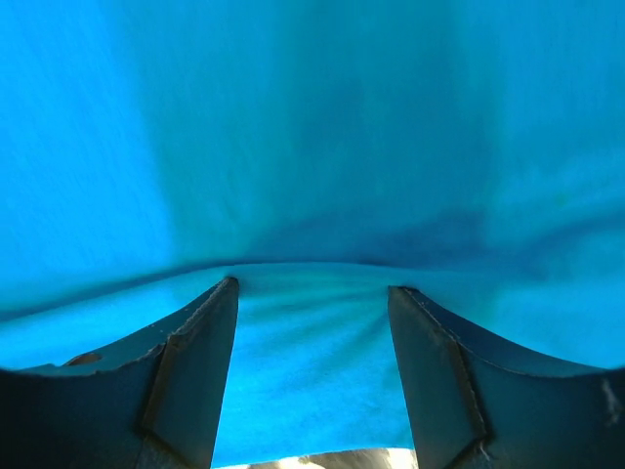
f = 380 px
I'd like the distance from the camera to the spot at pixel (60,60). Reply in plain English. Seen from the camera, the spot at pixel (60,60) lies at a depth of 5 in.
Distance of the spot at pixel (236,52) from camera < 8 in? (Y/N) Y
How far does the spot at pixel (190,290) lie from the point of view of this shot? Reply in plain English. The spot at pixel (190,290) lies at roughly 6 in from the camera.
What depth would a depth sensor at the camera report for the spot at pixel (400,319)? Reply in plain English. The spot at pixel (400,319) sits 5 in from the camera.
